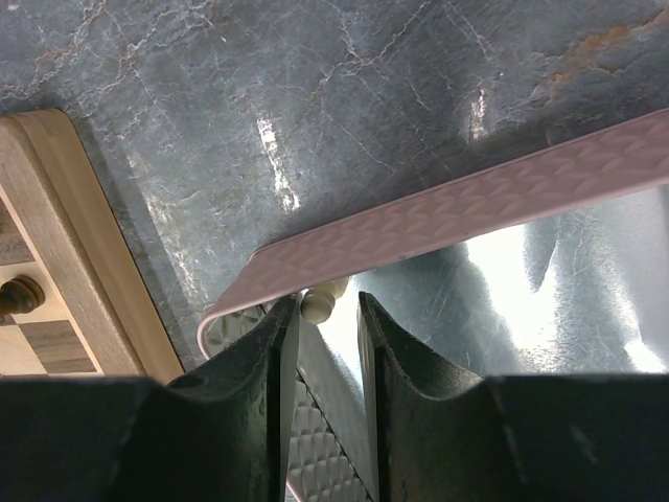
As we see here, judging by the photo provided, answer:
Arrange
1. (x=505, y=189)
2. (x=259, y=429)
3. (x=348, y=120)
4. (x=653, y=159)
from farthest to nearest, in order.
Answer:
(x=348, y=120) → (x=505, y=189) → (x=653, y=159) → (x=259, y=429)

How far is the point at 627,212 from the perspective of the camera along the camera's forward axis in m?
0.135

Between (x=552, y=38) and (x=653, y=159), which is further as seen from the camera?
(x=552, y=38)

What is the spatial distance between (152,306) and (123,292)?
0.019 meters

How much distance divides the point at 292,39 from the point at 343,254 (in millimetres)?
75

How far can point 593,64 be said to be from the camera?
12.3cm

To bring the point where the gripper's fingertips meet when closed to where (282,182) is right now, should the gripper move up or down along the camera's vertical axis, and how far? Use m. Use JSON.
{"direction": "up", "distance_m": 0.045}

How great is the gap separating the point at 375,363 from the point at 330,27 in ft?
0.352

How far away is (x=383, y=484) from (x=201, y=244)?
0.419ft

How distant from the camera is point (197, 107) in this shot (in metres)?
0.153

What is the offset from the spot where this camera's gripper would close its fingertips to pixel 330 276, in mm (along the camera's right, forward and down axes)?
(2, -36, -11)

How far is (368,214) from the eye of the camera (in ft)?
0.496

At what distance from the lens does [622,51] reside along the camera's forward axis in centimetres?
12.0

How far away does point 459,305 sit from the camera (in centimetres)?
16.4

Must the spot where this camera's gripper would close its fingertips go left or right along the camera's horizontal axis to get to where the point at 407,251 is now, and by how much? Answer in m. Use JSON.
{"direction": "right", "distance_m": 0.022}

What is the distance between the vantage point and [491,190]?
121mm

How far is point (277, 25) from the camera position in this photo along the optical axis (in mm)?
135

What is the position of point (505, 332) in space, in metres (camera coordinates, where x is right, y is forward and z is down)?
(0.070, 0.165, 0.033)

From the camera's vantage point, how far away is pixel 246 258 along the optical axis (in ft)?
0.584

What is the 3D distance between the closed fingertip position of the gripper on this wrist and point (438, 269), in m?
0.046

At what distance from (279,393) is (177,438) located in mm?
52

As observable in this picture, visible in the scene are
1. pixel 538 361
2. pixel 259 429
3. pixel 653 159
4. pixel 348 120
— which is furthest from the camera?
pixel 538 361

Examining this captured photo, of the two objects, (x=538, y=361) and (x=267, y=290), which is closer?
(x=267, y=290)

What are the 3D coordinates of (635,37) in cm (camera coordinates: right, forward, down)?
(8.8, 11.8, -6.3)

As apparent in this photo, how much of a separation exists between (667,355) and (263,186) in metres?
0.169

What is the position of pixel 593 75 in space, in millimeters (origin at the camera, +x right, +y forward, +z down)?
(80, 124, -54)
